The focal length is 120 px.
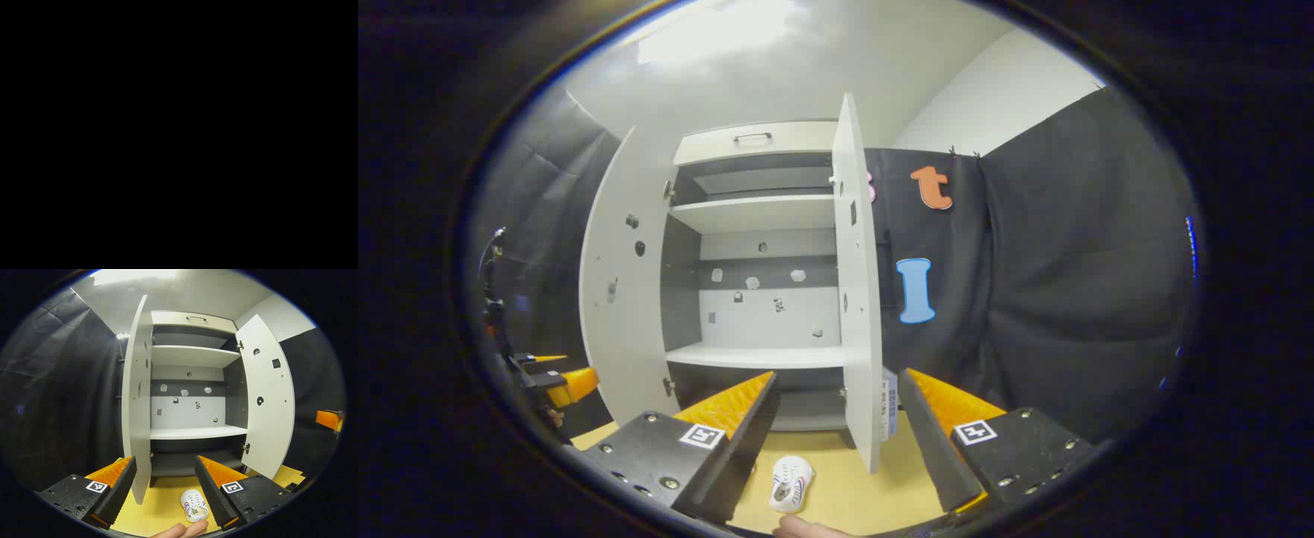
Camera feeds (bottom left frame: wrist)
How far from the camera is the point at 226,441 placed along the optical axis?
0.683 m

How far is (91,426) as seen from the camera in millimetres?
615

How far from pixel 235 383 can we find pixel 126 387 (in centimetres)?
59.6

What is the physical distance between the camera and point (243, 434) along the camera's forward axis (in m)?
0.511

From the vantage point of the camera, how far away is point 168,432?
52.7 centimetres

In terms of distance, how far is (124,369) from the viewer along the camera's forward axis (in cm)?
19.7

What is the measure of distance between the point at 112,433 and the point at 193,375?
0.799 metres

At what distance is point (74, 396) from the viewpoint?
1.494 feet

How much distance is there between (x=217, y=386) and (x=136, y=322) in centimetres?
65.9

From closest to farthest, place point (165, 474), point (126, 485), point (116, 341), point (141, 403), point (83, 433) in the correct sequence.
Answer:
point (126, 485) < point (141, 403) < point (165, 474) < point (83, 433) < point (116, 341)

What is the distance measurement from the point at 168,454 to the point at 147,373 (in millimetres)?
528

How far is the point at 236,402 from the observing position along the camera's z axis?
2.003ft

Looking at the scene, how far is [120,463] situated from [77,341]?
0.747 m

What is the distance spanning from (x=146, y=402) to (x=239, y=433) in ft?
1.386

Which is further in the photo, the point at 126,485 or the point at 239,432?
the point at 239,432

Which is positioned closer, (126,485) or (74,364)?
(126,485)

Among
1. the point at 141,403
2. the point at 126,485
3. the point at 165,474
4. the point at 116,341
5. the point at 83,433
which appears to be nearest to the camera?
the point at 126,485

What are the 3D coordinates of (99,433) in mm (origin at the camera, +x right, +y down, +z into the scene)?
(-562, 247, 691)

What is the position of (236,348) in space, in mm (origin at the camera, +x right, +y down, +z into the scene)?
(330, -340, 540)

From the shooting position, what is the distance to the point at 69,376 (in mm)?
398

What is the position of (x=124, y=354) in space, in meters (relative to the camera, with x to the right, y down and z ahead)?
(-0.520, -0.551, 0.984)

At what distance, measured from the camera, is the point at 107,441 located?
75.7 cm
